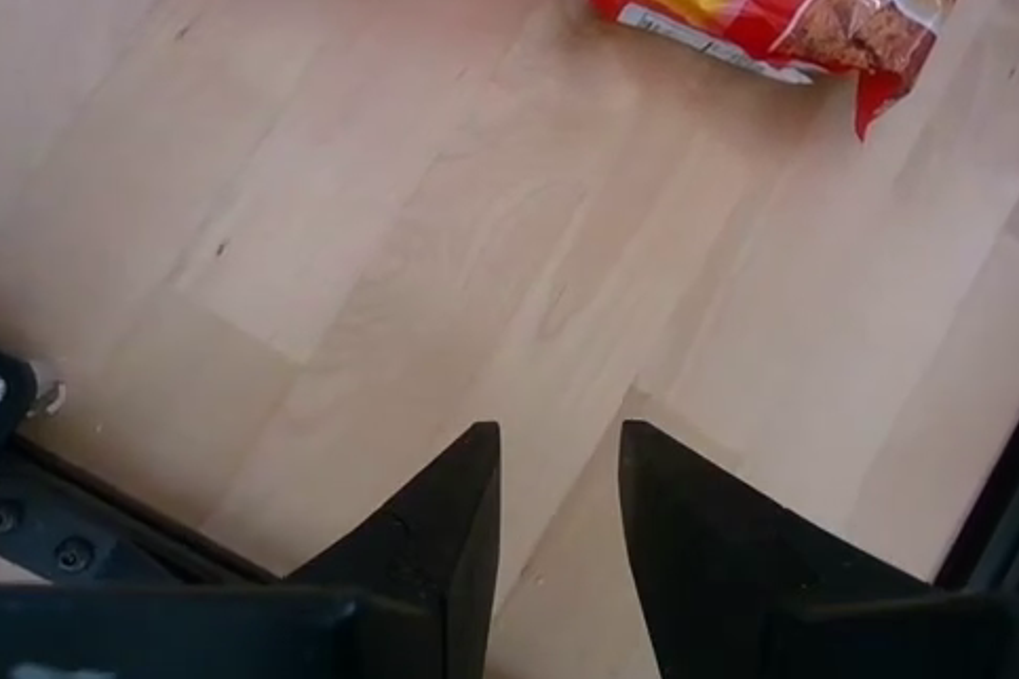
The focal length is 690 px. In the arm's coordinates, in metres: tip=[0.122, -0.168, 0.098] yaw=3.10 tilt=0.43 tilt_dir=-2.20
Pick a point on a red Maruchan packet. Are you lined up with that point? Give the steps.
Red Maruchan packet: pixel (798, 7)
Spot straight below the gripper: (443, 390)
Offset right in the picture ≈ 0.099 m
Offset up in the picture ≈ 0.114 m
Picture right, in the arm's axes = (cos(yaw), sin(yaw)) = (cos(3.10), sin(3.10)) = (-0.999, 0.042)
Picture up, in the arm's axes = (-sin(yaw), cos(yaw)) = (-0.042, -0.999)
Move = offset right · picture right + offset up · picture up = 0.099 · (-0.999, 0.042) + 0.114 · (-0.042, -0.999) = (-0.104, -0.110) m
New position = tip + move = (0.122, -0.168) + (-0.104, -0.110) = (0.018, -0.278) m
Distance to move = √((-0.104)² + (-0.110)²) = 0.151 m
Lined up (within 0.02 m)? 0.151 ≥ 0.02, so no
